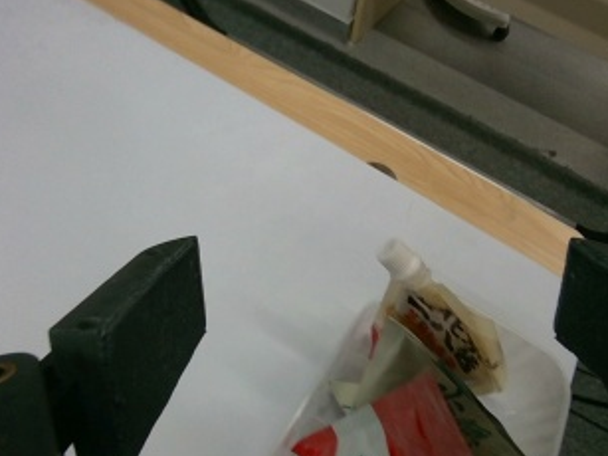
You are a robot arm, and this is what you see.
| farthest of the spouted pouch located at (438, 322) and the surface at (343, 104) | surface at (343, 104) |
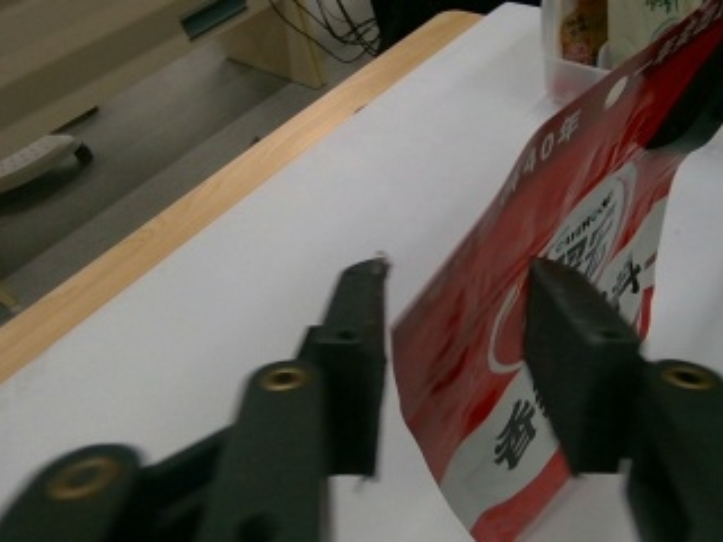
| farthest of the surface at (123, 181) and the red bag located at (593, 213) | surface at (123, 181) |
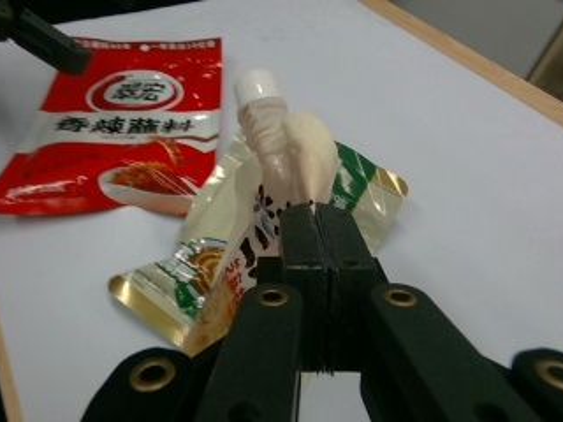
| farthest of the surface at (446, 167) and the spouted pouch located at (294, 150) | surface at (446, 167) |
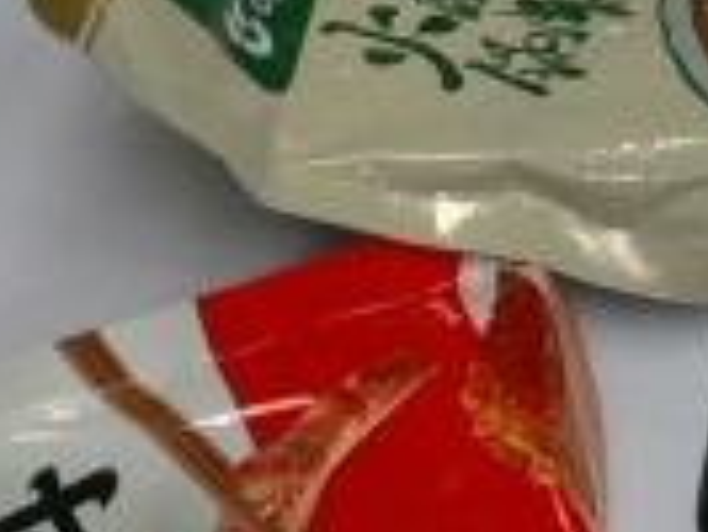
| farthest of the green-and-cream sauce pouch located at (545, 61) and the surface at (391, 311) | green-and-cream sauce pouch located at (545, 61) |
